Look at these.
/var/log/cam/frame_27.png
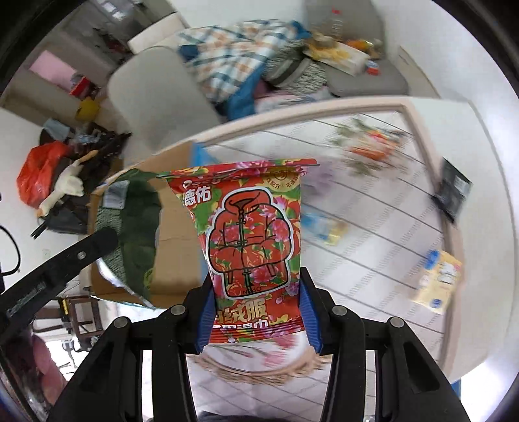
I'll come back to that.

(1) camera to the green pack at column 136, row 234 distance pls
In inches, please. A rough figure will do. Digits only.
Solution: 6
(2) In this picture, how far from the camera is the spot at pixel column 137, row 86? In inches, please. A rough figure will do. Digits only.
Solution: 21
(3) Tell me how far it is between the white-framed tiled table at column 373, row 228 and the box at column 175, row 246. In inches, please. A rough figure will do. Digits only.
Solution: 15
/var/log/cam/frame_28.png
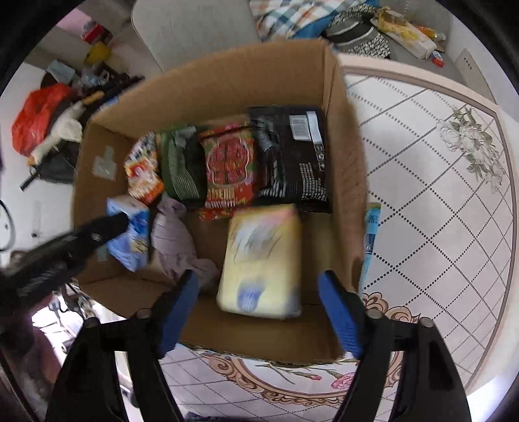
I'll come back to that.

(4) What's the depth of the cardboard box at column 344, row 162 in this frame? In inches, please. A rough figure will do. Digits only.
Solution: 5
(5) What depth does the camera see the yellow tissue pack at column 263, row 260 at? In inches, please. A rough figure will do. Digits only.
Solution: 7
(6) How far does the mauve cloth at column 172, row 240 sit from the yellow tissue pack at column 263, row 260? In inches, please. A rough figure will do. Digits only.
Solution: 4
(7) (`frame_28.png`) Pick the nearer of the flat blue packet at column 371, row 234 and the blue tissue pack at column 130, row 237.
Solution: flat blue packet
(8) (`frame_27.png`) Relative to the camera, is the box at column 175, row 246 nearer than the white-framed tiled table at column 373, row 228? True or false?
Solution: false
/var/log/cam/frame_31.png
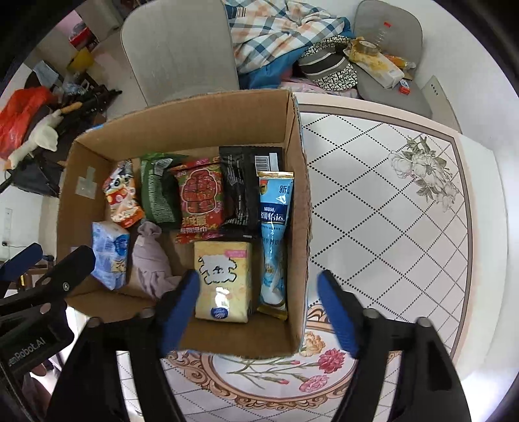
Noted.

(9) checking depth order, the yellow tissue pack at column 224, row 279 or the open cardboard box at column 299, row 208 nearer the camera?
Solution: open cardboard box
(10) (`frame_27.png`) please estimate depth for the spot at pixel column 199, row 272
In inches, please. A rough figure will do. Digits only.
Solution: 14
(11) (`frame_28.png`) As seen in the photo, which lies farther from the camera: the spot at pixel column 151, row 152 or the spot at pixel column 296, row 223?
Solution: spot at pixel column 151, row 152
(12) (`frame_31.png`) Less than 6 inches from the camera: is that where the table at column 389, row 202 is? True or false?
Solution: false
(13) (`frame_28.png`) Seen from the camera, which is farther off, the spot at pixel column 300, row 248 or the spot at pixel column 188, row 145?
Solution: spot at pixel column 188, row 145
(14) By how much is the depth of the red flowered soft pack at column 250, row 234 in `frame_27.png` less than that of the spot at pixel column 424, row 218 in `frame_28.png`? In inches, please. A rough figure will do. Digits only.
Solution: 3
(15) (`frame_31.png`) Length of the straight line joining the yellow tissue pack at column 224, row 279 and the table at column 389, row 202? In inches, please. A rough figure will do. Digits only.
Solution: 10
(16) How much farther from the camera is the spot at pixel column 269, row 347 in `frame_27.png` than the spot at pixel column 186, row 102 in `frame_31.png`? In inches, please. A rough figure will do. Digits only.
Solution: 5
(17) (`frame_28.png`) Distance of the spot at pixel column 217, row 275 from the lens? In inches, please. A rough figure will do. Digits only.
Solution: 9
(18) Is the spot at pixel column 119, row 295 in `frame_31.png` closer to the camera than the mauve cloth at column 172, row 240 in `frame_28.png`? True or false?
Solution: false
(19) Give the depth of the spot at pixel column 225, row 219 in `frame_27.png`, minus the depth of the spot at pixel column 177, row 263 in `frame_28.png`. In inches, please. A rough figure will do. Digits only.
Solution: -4
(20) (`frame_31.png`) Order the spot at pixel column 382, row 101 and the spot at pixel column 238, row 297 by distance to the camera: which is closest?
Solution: spot at pixel column 238, row 297
